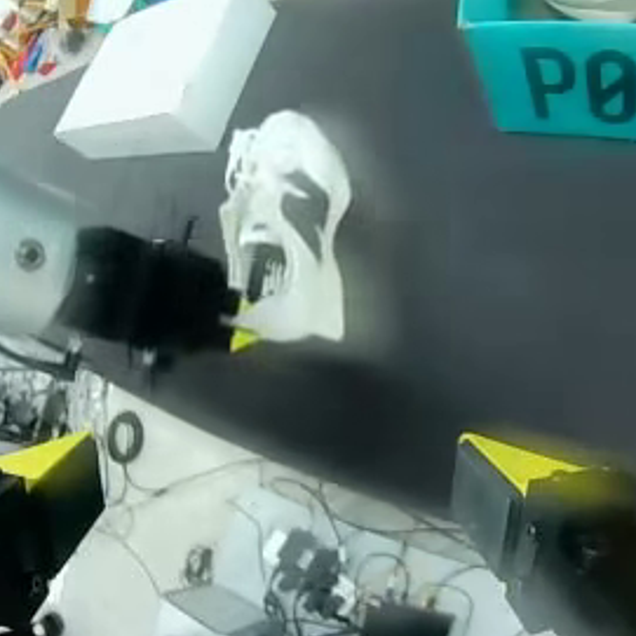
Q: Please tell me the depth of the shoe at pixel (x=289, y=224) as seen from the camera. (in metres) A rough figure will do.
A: approx. 0.47 metres
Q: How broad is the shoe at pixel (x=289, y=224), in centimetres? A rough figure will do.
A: approx. 12 centimetres
